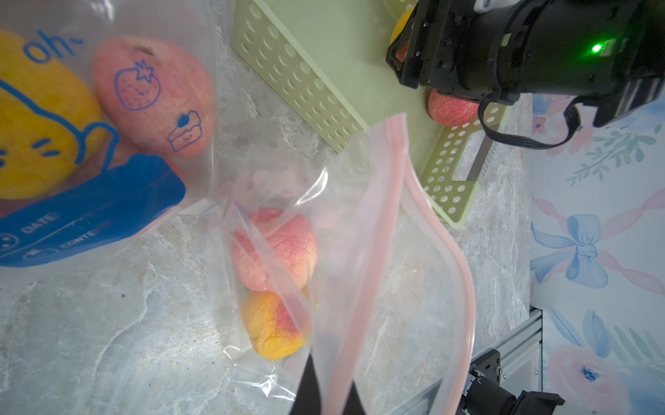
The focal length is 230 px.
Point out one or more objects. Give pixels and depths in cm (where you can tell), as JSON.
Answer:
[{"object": "blue-printed bag", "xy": [89, 208], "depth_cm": 12.1}, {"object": "clear zip-top bag", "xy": [381, 215]}, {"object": "yellow-orange peach", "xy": [270, 327], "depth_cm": 17.4}]

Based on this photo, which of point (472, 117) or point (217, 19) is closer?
point (217, 19)

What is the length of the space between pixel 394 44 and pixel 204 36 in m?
0.199

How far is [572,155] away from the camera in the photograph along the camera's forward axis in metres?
0.487

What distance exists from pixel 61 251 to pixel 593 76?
31.6 cm

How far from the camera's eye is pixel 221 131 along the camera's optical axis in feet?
0.694

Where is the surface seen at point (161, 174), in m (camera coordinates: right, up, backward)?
(-0.095, 0.019, -0.133)

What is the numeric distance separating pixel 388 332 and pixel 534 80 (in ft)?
0.967

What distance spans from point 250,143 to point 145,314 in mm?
163

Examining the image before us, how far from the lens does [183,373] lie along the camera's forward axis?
0.678 ft

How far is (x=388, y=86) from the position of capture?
30.2 centimetres

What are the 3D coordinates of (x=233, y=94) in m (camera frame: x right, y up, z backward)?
(-0.087, 0.101, -0.215)

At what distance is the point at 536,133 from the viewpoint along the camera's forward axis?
0.533m

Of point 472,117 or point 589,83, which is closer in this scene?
point 589,83

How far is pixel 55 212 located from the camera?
11.2cm

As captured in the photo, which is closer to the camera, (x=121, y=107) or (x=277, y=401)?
(x=121, y=107)

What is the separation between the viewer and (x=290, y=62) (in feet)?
0.591

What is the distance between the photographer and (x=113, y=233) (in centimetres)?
14.0
